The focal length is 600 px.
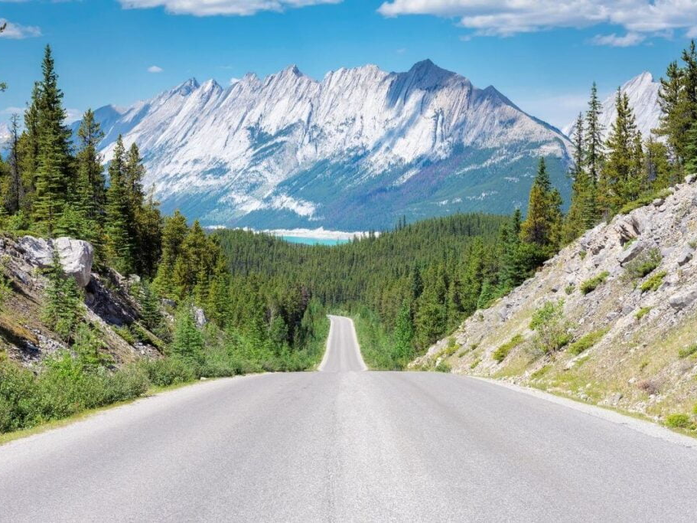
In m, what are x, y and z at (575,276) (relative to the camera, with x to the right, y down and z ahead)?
(16.06, 1.08, 42.23)

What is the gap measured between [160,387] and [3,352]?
5.57 metres

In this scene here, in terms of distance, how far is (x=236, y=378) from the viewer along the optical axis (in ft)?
93.0

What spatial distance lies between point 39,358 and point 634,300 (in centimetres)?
2429

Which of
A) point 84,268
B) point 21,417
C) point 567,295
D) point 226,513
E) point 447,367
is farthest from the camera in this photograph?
point 447,367

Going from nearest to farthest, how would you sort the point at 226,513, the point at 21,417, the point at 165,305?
1. the point at 226,513
2. the point at 21,417
3. the point at 165,305

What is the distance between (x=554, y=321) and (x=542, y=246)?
4893 centimetres

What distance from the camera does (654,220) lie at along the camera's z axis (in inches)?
1391

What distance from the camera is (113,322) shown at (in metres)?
34.8

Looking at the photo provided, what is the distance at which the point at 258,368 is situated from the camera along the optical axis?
40.1m

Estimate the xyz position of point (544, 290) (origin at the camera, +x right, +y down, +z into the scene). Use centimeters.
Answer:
(1650, 245, 5032)

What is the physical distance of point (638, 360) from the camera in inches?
770

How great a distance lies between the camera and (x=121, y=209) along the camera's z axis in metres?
66.2

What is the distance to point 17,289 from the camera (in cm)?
2585

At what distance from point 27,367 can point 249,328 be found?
59.9 meters

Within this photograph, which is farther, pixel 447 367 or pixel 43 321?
pixel 447 367

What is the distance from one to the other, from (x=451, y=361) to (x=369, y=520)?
46.6 metres

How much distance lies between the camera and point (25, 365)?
20087 mm

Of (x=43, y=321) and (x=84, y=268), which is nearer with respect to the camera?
(x=43, y=321)

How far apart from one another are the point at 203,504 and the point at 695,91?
217ft

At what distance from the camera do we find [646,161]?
246ft

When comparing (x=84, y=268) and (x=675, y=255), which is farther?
(x=84, y=268)

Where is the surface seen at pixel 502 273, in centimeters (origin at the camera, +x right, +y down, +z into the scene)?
(2031, 162, 7889)
